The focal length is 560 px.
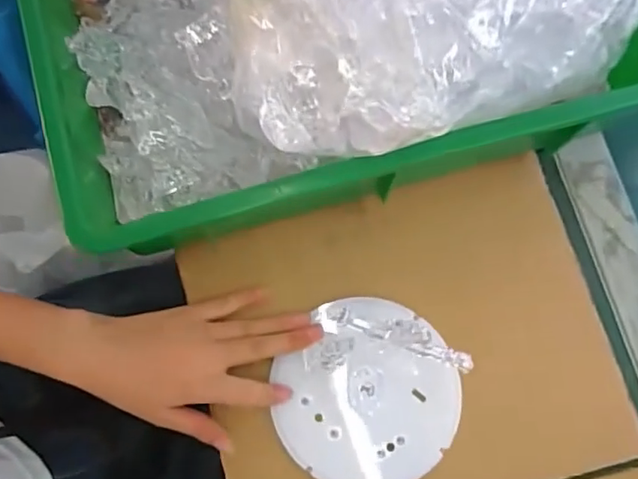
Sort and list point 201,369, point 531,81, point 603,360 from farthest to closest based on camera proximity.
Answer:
point 603,360 > point 201,369 > point 531,81

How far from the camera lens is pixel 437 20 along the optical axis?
0.941ft

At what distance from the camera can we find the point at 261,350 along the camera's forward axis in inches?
15.03

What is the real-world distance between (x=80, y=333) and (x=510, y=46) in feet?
1.022

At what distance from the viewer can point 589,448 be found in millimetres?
390

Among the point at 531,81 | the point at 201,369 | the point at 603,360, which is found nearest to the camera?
the point at 531,81

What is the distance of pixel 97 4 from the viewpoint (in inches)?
17.93

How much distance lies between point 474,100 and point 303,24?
0.339 feet

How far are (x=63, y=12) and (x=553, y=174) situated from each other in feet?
1.321

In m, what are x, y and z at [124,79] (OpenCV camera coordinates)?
(-0.148, -0.121, 0.419)

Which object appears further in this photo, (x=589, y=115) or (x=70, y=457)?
(x=70, y=457)

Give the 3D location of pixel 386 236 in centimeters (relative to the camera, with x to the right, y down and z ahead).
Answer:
(5.0, -0.2, 43.2)

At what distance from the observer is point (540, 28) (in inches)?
12.15

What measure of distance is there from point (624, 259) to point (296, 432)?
27.5cm

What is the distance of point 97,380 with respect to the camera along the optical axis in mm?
359

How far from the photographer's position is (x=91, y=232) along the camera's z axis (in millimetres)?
324

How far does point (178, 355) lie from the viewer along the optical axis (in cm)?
35.9

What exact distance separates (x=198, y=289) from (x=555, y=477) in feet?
0.913

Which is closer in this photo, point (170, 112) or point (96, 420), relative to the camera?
point (170, 112)

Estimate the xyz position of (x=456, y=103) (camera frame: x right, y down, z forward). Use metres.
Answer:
(0.074, -0.073, 0.315)

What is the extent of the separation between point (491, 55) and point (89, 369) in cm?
30.7

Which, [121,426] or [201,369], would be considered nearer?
[201,369]

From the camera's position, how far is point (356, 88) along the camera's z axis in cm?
28.9
